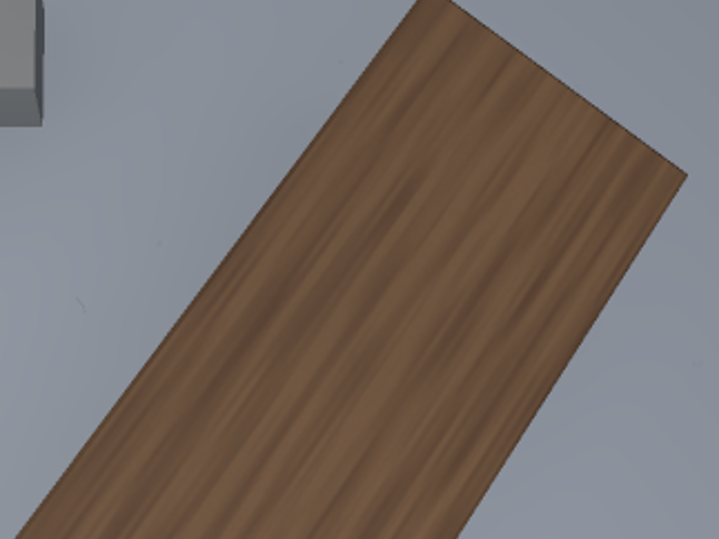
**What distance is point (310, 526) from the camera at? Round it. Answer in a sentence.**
I'd estimate 18 cm.

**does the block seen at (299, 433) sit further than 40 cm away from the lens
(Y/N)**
N.

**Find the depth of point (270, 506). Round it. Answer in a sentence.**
It's roughly 18 cm from the lens.

